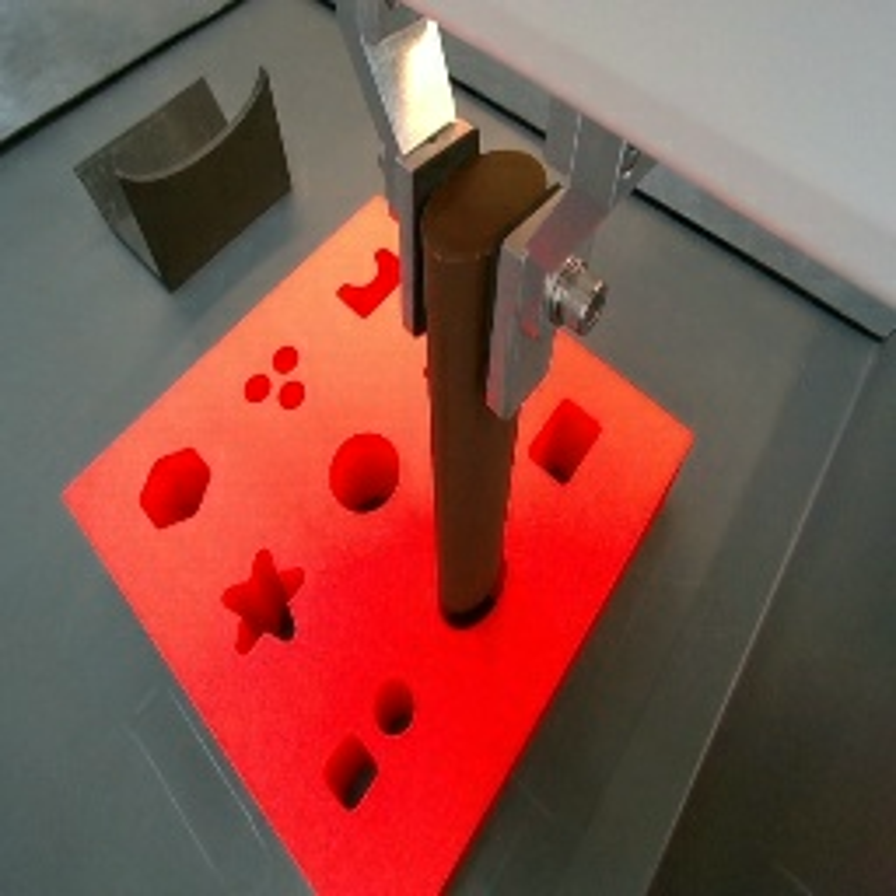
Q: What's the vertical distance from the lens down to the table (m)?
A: 0.279 m
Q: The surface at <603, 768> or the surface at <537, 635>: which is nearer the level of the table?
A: the surface at <603, 768>
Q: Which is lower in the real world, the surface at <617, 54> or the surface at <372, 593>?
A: the surface at <372, 593>
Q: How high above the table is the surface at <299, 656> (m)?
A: 0.049 m
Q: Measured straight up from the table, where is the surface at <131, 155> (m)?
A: 0.028 m
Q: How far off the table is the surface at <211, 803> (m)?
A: 0.000 m
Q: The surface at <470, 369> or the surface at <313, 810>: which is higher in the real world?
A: the surface at <470, 369>
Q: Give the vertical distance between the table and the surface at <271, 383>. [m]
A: 0.050 m
